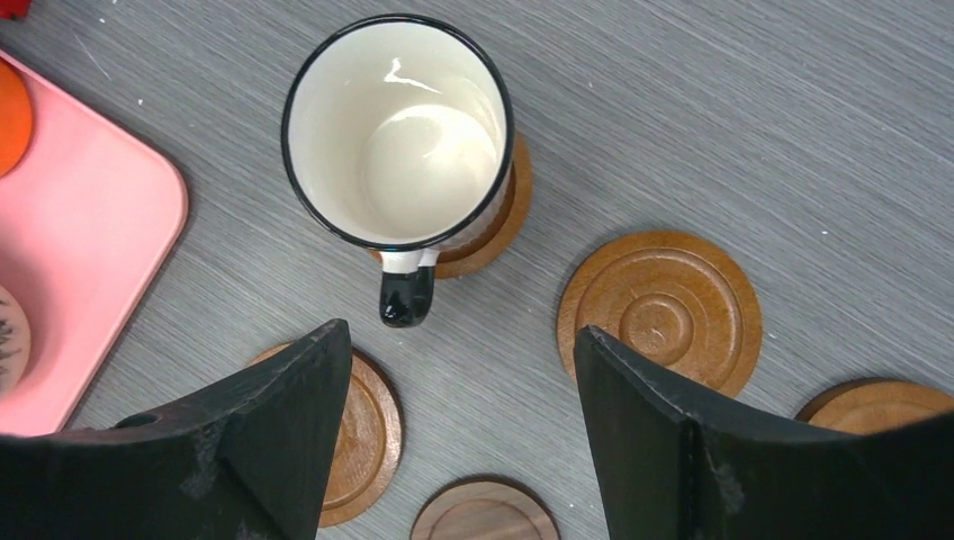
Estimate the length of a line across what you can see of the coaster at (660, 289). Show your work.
Real span ≈ 10.6 cm
Edge pixels: (563, 299), (761, 320)
Span in pixels = √((761 - 563)² + (320 - 299)²) = 199 px
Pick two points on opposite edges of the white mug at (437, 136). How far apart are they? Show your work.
Real span ≈ 8.4 cm
Edge pixels: (317, 219), (505, 90)
Span in pixels = √((505 - 317)² + (219 - 90)²) = 228 px
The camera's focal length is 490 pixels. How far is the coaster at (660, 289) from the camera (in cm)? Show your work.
Depth = focal length × real span / span in pixels = 490 × 10.6 / 199 = 26.1 cm
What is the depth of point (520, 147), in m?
0.27
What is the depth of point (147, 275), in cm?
28.8
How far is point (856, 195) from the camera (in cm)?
26.7
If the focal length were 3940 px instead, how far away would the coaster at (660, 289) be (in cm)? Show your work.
Depth = focal length × real span / span in pixels = 3940 × 10.6 / 199 = 209.9 cm
